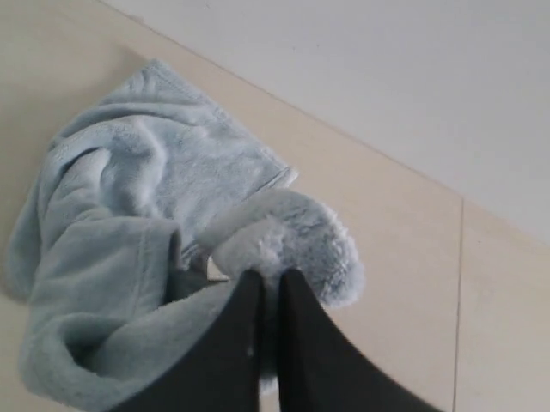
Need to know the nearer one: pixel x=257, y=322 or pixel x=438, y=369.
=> pixel x=257, y=322
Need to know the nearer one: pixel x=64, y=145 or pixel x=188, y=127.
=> pixel x=64, y=145
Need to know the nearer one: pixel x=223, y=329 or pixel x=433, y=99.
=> pixel x=223, y=329
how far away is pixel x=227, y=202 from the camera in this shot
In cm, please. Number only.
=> 54.2
